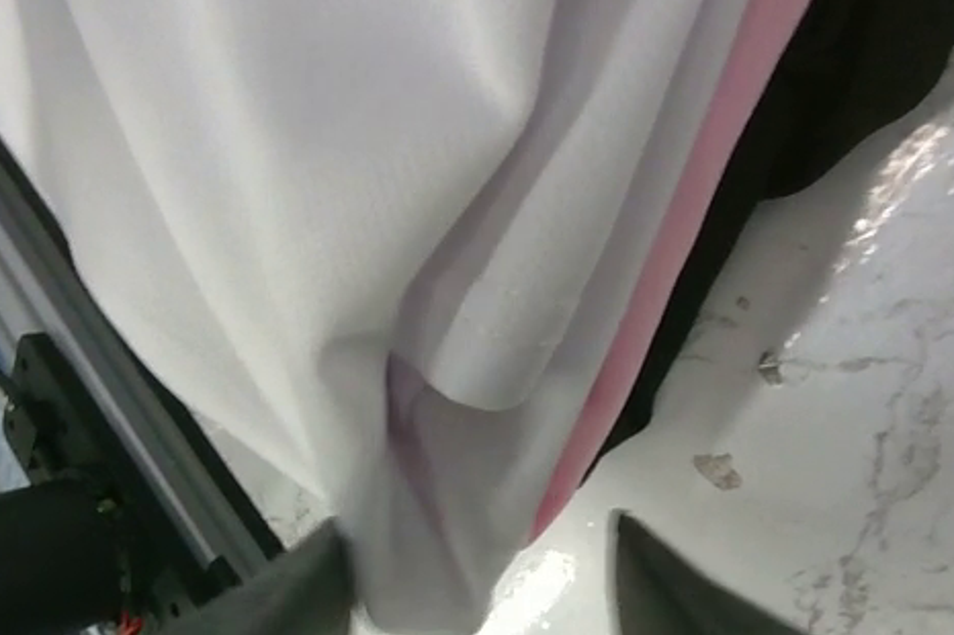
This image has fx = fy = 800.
Would lining up on the cloth at 359,175 mean heading right?
a) Yes
b) No

b) No

The cloth at 359,175: how far in front of the fingers, along the direction the hand points?

1.2 cm

